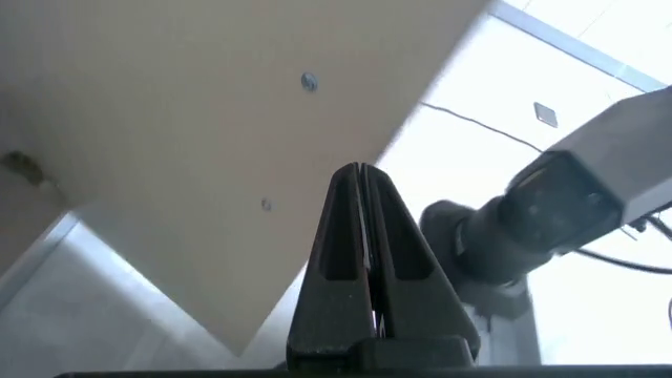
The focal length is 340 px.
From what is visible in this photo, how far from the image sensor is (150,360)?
600 mm

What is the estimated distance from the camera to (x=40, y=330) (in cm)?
55.4

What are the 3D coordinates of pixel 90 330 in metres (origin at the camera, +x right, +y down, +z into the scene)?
(-0.427, 0.242, 0.585)

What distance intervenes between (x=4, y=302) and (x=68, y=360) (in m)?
0.138

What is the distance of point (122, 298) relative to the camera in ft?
2.049

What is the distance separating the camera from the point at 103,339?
0.587m

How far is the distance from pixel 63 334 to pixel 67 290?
0.243 ft

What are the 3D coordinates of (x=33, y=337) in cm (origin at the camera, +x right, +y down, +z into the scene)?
(-49.3, 23.9, 54.6)

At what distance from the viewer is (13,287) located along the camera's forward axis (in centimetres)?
55.8

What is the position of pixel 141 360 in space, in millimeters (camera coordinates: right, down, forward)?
(-344, 300, 594)

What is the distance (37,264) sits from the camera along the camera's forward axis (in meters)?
0.585

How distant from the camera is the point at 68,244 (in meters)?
0.623

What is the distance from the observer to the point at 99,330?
590 mm

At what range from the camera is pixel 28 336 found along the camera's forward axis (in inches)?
21.44
